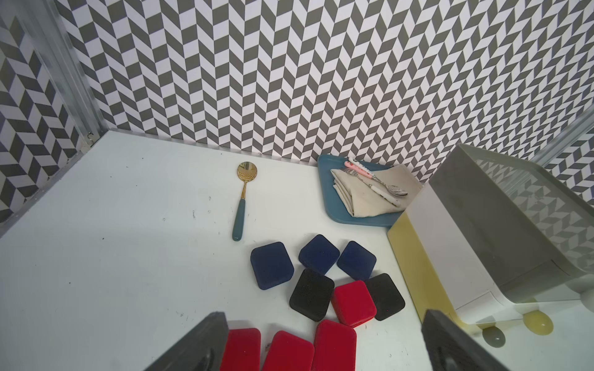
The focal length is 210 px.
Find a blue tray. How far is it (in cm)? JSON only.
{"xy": [329, 161], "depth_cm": 55.0}
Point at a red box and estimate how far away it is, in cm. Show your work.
Pixel: (353, 304)
Edge pixels: (335, 311), (370, 296)
Span in the image = √((370 - 335)² + (311 - 296)²) = 38 px
Physical span ≈ 6.2 cm
Depth = focal length · physical span / span in the image = 210 · 6.2 / 38 = 34.3 cm
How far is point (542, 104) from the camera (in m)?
0.517
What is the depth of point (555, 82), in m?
0.476
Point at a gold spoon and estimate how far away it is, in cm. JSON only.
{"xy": [246, 170], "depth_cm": 46.5}
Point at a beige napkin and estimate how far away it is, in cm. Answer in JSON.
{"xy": [363, 202], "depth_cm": 46.0}
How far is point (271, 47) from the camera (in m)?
0.372
